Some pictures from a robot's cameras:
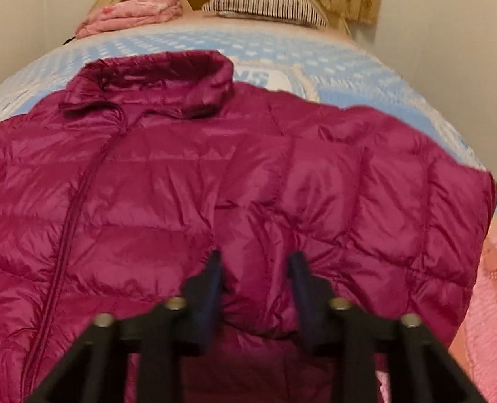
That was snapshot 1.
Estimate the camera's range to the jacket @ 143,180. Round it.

17 cm

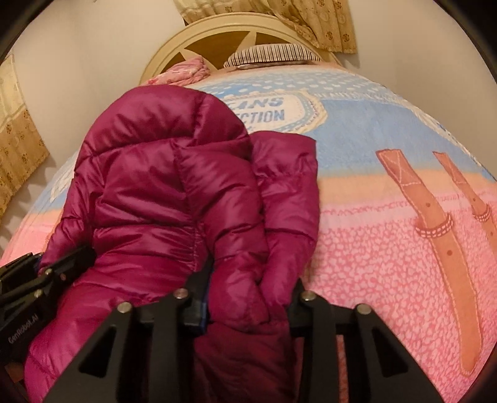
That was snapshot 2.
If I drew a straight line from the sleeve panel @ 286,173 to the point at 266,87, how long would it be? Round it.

50 cm

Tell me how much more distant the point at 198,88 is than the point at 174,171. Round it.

61 cm

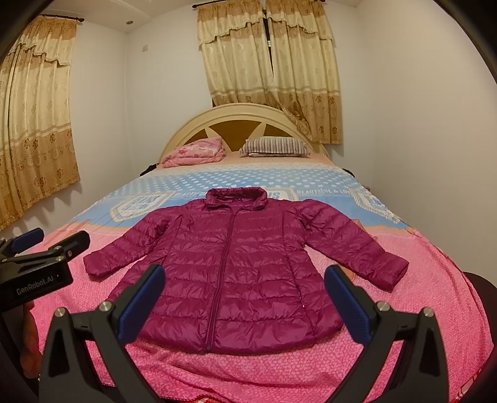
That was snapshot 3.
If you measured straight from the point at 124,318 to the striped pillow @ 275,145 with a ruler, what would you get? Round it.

167 cm

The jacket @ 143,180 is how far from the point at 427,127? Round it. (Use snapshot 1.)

48 cm

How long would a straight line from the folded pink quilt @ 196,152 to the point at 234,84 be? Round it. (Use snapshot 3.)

86 cm

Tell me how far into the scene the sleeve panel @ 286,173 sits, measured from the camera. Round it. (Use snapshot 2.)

12 cm

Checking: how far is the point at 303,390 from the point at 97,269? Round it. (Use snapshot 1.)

13 cm

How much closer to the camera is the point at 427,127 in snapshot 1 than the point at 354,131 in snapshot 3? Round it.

132 cm

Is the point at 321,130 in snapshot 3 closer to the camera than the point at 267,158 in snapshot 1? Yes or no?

no

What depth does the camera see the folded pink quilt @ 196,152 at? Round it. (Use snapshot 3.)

158 cm

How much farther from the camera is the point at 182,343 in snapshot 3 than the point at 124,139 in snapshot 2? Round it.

13 cm

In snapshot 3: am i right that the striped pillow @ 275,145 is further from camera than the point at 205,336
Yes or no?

yes

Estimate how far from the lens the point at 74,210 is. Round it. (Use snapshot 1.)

15 cm

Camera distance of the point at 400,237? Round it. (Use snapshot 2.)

12 cm

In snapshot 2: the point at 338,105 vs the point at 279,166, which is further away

the point at 338,105

